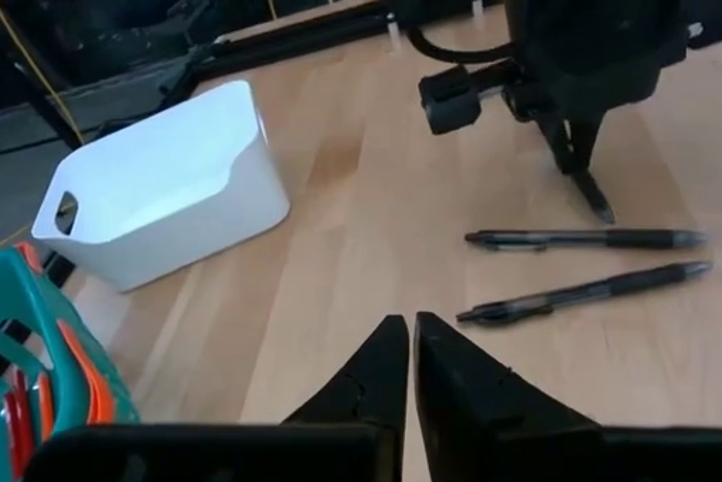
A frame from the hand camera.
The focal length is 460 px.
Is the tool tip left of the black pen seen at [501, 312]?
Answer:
Yes
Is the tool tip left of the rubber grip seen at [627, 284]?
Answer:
Yes
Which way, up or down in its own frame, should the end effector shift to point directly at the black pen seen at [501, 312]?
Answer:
Down.
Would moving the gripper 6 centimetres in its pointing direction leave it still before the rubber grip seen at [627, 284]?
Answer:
Yes
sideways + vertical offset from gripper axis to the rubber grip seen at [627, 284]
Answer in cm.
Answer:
Right 14.0 centimetres and down 4.5 centimetres.
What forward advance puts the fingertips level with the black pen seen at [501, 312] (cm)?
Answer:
Roughly 14.9 centimetres.
